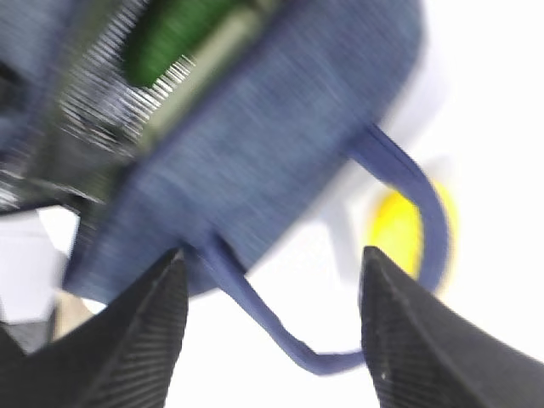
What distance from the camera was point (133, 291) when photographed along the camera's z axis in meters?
0.092

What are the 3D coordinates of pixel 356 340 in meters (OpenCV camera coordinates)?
(0.059, 0.108, 0.298)

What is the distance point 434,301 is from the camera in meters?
0.086

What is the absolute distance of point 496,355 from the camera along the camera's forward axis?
68 millimetres

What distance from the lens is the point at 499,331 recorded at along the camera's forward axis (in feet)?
0.764

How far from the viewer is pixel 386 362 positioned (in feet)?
0.308

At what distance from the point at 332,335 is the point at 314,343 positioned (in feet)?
0.058

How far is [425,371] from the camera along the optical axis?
0.233 feet

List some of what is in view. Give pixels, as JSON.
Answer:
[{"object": "cucumber", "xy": [174, 38]}]

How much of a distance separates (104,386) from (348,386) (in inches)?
10.38

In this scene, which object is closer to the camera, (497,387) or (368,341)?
(497,387)

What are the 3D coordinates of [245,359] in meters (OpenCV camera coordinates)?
(-0.025, 0.152, 0.372)

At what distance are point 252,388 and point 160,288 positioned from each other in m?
0.301

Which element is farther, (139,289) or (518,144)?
(518,144)

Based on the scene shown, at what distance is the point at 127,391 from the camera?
2.93 inches

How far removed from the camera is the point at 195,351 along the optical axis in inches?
16.58

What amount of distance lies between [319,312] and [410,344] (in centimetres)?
25.4

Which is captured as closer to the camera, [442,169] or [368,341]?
[368,341]
